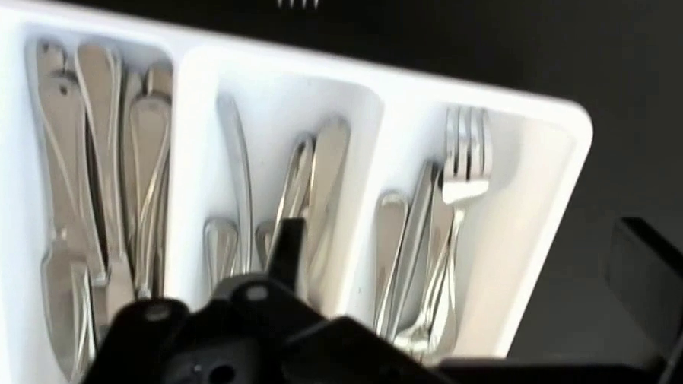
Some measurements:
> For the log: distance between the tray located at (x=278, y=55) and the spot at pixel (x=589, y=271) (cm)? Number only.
23.9
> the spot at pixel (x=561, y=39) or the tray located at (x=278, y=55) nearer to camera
tray located at (x=278, y=55)
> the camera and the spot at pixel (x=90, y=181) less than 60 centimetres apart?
yes
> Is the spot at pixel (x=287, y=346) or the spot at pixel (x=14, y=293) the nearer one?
spot at pixel (x=287, y=346)
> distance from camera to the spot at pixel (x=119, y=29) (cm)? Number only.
23.6
